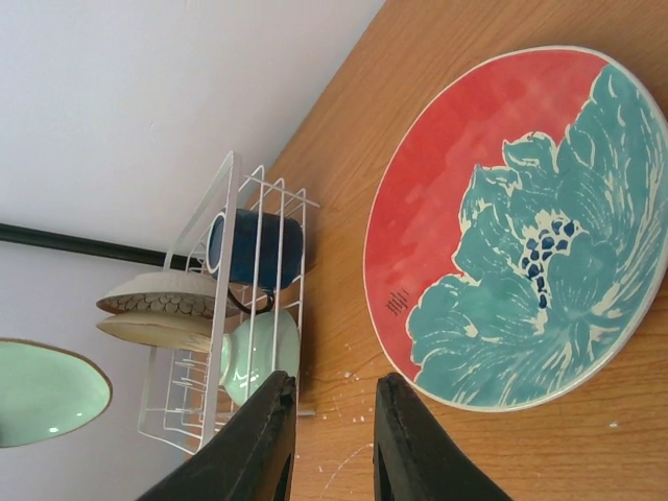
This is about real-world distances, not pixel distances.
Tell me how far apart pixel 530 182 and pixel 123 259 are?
0.972 metres

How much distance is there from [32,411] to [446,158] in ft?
1.549

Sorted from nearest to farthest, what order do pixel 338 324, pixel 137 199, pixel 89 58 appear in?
pixel 338 324
pixel 89 58
pixel 137 199

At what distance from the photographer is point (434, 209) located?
0.301m

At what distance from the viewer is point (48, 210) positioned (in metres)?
0.802

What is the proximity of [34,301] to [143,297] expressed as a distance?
0.496 metres

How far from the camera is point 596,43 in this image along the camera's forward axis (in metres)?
0.227

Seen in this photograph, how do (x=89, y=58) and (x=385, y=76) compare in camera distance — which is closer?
(x=385, y=76)

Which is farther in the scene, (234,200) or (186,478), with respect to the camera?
(234,200)

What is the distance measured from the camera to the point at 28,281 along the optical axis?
87.2 centimetres

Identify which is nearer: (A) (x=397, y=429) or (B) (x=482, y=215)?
(A) (x=397, y=429)

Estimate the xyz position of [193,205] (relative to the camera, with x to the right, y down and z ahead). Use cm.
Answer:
(-27.7, -8.6, 80.8)

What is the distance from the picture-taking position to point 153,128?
61.8 cm

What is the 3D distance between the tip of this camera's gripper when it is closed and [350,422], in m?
0.291

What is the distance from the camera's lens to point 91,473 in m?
0.793

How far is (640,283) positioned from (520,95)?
134 millimetres

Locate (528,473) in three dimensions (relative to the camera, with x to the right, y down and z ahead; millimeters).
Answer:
(103, 119, 213)

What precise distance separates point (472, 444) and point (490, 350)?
63mm

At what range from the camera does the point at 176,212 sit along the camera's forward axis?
2.721ft

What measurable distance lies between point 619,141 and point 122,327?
1.988ft

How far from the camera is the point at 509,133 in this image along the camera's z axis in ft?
0.831

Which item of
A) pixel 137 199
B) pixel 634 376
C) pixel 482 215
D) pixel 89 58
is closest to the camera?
pixel 634 376

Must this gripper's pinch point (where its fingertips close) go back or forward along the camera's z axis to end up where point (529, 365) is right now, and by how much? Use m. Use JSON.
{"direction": "forward", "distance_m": 0.109}

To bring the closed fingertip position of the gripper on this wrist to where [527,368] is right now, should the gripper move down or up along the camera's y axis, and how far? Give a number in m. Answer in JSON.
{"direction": "down", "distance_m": 0.028}

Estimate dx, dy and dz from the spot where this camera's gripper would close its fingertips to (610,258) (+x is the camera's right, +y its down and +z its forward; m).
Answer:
(0.125, -0.028, 0.089)

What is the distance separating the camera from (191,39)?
19.20 inches

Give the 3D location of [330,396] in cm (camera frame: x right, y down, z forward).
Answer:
(-0.3, 14.3, 39.6)
